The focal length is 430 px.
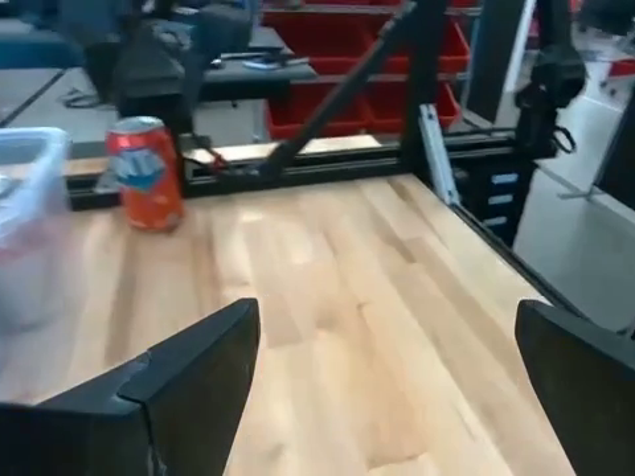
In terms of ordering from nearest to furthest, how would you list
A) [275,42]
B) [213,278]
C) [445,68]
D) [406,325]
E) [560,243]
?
[406,325] → [213,278] → [275,42] → [560,243] → [445,68]

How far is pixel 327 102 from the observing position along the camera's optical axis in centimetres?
58.4

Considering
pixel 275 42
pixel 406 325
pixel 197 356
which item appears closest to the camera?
pixel 197 356

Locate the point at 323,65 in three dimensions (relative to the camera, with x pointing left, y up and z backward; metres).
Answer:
(-0.034, 0.879, -2.193)

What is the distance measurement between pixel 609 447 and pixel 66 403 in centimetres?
8.7

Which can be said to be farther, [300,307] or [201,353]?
[300,307]

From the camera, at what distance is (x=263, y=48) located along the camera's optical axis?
3.747ft

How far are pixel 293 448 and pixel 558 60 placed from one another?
65.2cm

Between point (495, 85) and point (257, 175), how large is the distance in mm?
2867

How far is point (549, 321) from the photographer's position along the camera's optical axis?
0.288 ft

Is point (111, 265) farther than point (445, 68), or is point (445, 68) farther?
point (445, 68)

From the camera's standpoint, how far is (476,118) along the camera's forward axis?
123.37 inches

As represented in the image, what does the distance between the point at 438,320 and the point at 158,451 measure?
35.7cm

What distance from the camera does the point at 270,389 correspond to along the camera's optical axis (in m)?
0.331

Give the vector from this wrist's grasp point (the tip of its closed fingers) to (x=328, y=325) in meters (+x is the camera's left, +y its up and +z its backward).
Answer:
(0.008, -0.059, -0.279)

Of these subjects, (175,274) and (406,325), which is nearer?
(406,325)

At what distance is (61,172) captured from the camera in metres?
0.357

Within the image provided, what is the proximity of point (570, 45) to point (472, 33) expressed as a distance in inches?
82.04

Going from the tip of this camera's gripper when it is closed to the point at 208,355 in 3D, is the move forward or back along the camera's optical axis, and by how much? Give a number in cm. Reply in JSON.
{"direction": "back", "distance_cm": 3.1}

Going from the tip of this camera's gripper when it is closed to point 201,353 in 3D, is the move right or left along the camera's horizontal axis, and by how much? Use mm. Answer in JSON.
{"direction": "left", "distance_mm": 39}

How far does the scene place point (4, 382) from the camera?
1.119 feet

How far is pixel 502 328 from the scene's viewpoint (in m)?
0.378

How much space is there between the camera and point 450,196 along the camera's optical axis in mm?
584

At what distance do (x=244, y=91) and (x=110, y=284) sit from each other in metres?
0.649

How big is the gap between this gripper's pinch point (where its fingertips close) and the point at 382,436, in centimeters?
22.3

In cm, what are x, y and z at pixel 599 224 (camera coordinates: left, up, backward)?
(-157.6, 7.8, -226.2)

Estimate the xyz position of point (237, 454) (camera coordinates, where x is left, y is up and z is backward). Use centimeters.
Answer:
(5.3, -14.4, -28.8)
